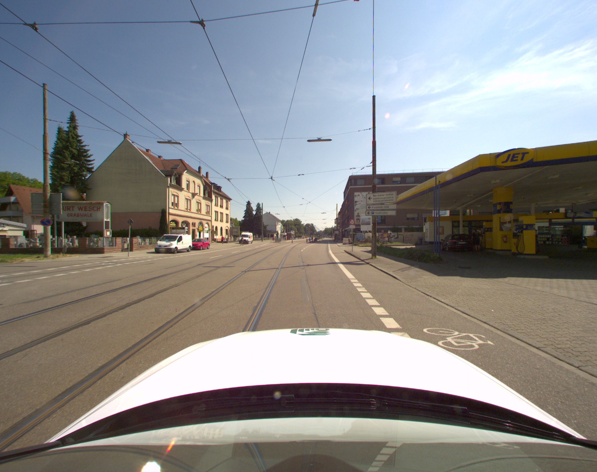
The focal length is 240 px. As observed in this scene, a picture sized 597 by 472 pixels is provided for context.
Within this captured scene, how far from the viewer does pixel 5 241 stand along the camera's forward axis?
25.2 meters

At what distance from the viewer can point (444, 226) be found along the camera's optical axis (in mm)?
29616

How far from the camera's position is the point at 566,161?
421 inches

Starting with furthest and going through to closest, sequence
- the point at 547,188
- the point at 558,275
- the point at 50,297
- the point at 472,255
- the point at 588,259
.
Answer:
1. the point at 547,188
2. the point at 472,255
3. the point at 588,259
4. the point at 558,275
5. the point at 50,297

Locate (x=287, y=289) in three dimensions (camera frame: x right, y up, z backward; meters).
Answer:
(-0.32, -1.54, -7.05)

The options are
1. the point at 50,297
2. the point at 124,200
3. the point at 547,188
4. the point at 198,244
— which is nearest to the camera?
the point at 50,297

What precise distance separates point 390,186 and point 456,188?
150 feet

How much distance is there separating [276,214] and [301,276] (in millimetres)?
68075

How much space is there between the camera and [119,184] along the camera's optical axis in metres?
36.8

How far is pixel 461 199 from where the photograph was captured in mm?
22561

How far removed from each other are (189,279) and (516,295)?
32.8 feet

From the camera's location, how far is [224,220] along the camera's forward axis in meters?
60.2

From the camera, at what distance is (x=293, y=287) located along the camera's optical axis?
7.23 m

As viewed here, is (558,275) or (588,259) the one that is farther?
(588,259)

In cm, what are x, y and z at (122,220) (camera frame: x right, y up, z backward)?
(-2622, 232, -3675)

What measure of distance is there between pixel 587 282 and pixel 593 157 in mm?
7373

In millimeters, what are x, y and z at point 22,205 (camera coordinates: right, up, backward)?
(-52798, 5824, -47895)

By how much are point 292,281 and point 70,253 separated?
2346cm

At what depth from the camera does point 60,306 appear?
557cm

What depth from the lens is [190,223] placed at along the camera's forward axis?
43317 millimetres

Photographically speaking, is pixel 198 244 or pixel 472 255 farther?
pixel 198 244

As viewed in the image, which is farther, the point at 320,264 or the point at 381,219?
the point at 381,219

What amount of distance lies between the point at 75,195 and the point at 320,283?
43292mm
